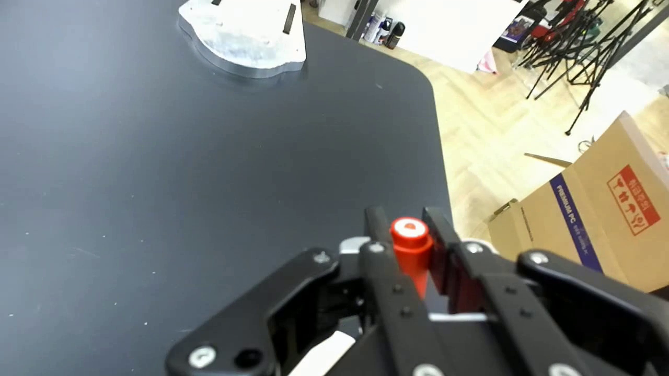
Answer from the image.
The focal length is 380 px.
point (x=406, y=47) behind point (x=158, y=75) (depth) (metres): 1.88
sensor-to-point (x=316, y=148) distance (metres): 0.52
point (x=607, y=80) compared to point (x=293, y=196), nearer: point (x=293, y=196)
measured depth of point (x=472, y=209) (metres): 1.75
